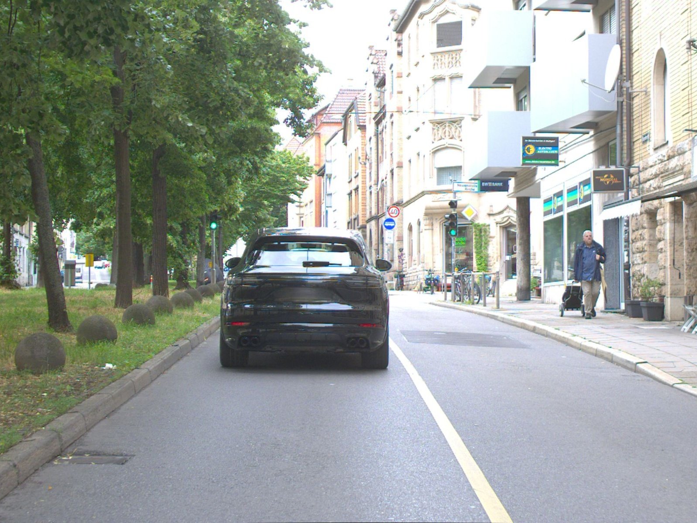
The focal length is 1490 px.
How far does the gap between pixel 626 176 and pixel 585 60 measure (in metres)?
3.36

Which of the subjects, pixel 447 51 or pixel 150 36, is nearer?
pixel 150 36

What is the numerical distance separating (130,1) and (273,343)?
4559mm

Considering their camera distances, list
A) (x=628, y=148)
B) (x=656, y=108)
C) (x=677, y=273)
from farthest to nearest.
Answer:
1. (x=628, y=148)
2. (x=656, y=108)
3. (x=677, y=273)

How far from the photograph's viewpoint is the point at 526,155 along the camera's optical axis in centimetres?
4289

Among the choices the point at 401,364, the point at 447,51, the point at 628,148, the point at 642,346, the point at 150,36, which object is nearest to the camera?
the point at 150,36

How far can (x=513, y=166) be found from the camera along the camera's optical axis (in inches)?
1688

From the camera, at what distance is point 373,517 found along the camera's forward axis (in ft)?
27.5

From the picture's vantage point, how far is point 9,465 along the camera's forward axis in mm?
9103

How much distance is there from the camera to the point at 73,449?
1058cm

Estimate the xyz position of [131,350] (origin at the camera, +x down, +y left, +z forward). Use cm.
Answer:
(100, 245, 1690)

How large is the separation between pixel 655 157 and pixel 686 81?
302cm

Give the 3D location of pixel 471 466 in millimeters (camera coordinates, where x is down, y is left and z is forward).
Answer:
(1395, -845, 10222)

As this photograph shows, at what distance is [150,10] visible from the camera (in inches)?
645

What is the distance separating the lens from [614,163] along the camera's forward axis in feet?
113

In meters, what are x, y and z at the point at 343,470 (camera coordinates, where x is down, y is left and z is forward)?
(1.39, 0.03, 10.00)

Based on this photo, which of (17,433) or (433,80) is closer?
(17,433)

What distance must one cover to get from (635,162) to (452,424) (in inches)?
773

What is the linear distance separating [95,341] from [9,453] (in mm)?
8517

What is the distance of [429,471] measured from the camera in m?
10.1

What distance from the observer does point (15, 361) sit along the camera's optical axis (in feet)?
52.1

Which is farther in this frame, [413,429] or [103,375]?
[103,375]

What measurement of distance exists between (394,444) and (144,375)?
14.2ft
